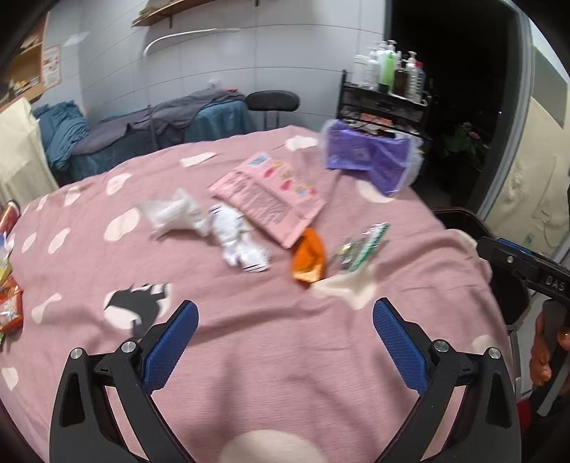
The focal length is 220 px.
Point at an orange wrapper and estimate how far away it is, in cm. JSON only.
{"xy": [309, 258], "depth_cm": 24.4}
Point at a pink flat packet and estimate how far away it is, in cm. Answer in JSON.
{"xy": [267, 198], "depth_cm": 27.9}
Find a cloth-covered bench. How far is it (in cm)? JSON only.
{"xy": [153, 132], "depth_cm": 70.2}
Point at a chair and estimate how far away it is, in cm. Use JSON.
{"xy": [273, 102], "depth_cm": 107.8}
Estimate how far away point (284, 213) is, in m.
0.28
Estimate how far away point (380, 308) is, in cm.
10.2
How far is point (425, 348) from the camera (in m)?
0.06
